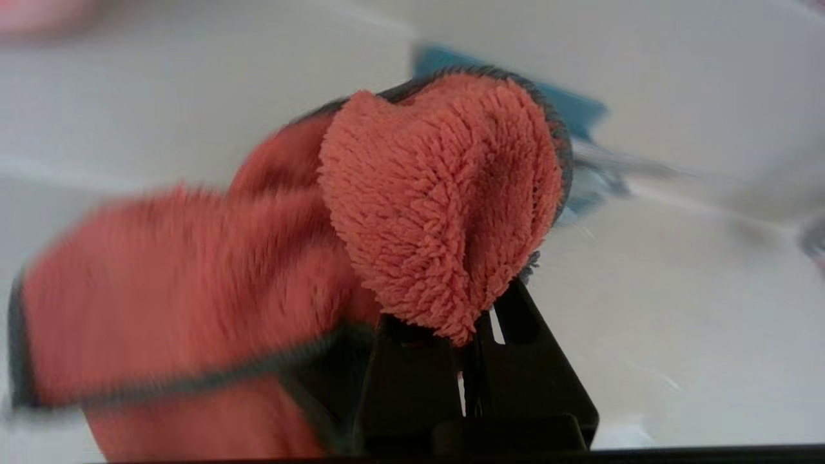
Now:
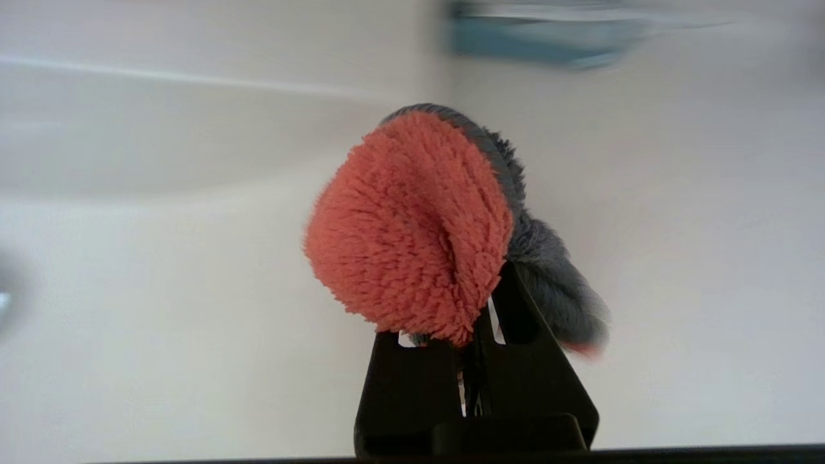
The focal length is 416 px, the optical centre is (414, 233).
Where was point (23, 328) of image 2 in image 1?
out of view
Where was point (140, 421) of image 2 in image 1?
out of view
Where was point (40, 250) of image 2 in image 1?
out of view
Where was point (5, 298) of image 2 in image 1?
out of view
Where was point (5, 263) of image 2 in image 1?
out of view
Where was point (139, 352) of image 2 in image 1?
out of view
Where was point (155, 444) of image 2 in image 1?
out of view
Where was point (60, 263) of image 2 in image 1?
out of view
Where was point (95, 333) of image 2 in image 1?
out of view
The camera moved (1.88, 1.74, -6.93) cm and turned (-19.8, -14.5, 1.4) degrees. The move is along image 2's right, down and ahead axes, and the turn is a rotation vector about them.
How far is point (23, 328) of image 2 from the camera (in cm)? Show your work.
Match in image 1: out of view, so can't triangulate
Depth ≈ 27.3 cm
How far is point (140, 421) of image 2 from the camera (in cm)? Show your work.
Match in image 1: out of view, so can't triangulate
Depth ≈ 26.7 cm
